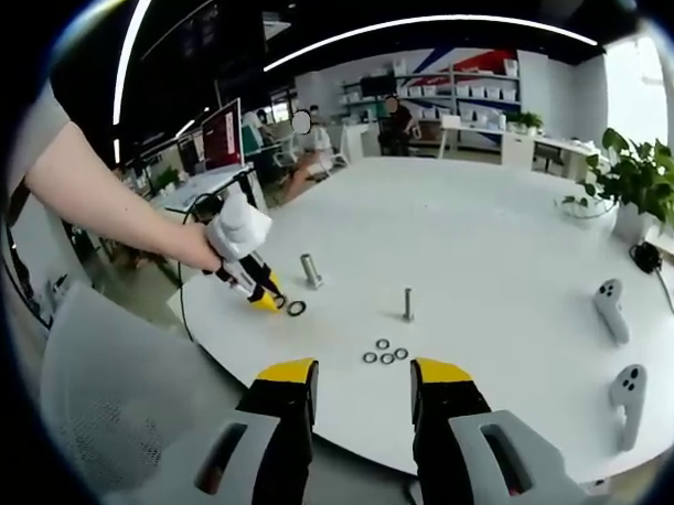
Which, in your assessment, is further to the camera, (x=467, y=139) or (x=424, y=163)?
(x=467, y=139)

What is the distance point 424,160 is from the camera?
104.6 cm

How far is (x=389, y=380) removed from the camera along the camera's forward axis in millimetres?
252

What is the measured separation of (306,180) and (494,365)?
2429 mm

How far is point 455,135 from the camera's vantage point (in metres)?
4.24

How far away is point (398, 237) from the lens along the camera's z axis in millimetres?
508

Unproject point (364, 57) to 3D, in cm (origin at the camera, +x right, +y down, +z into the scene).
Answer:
(55.3, -479.9, 422.3)

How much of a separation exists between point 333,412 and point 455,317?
21.8 centimetres

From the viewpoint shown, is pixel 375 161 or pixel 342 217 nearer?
pixel 342 217

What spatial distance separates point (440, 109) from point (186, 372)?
5697mm

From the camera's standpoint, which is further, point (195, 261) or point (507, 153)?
point (507, 153)

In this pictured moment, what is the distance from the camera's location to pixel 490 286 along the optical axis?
0.33m

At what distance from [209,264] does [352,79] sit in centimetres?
621.6

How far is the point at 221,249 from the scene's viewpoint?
28.6cm

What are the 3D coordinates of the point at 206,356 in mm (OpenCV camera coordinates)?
(-236, 182, 339)

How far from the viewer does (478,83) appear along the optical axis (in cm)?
325.8

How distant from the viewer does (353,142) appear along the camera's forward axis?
3485 millimetres
